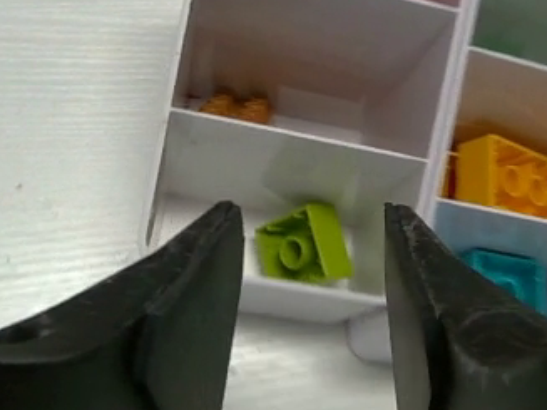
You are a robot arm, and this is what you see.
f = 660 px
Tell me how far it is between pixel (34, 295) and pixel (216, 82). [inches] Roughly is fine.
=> approximately 5 in
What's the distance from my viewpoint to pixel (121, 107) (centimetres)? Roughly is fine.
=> approximately 31 cm
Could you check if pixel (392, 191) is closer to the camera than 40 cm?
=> yes
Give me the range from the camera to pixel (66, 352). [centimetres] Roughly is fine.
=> approximately 7 cm
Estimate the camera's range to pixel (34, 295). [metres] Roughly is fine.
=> approximately 0.28 m
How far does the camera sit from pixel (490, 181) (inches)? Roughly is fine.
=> approximately 10 in
